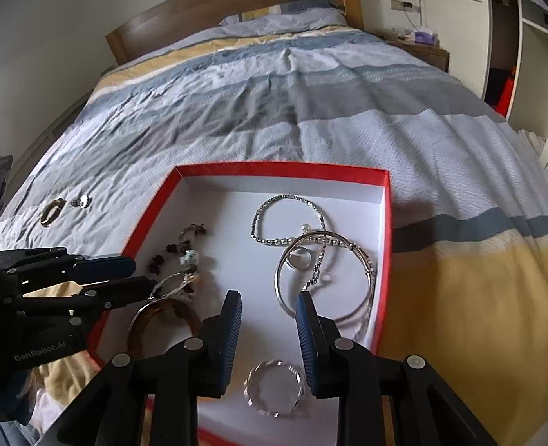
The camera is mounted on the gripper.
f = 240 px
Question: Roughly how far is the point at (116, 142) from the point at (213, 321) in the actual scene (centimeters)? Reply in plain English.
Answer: Looks like 54.4 centimeters.

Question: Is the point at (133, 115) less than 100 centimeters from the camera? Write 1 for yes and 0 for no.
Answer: 1

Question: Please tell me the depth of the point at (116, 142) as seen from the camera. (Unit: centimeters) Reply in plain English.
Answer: I'd estimate 45.0 centimeters.

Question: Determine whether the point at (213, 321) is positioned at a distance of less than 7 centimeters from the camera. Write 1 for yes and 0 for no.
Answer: 0

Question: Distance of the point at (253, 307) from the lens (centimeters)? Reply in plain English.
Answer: I'd say 16.6 centimeters.

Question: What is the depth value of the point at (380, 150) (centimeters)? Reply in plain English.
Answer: Approximately 22.9 centimeters.

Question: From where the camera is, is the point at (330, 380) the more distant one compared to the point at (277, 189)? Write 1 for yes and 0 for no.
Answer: 0

